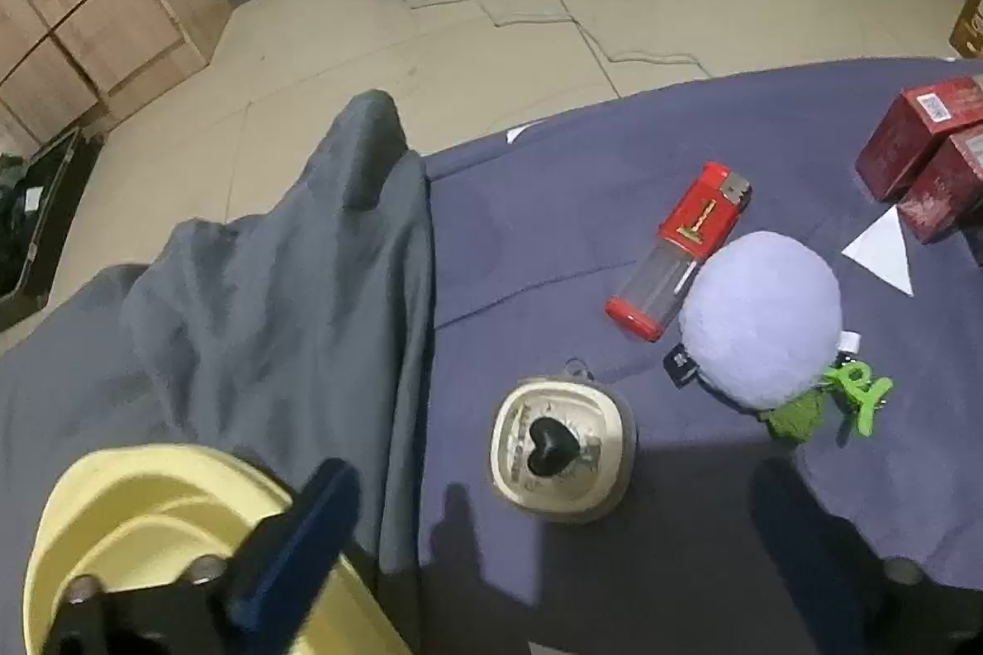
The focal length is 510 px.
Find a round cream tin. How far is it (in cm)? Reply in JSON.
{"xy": [562, 446], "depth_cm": 14.4}
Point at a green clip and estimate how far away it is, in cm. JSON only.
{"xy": [860, 396], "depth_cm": 14.4}
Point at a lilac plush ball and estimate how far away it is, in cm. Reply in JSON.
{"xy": [761, 318], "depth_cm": 14.3}
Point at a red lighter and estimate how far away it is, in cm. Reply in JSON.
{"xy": [682, 252], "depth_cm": 18.3}
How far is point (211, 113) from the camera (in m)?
1.026
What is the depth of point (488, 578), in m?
0.160
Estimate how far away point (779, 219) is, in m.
0.189
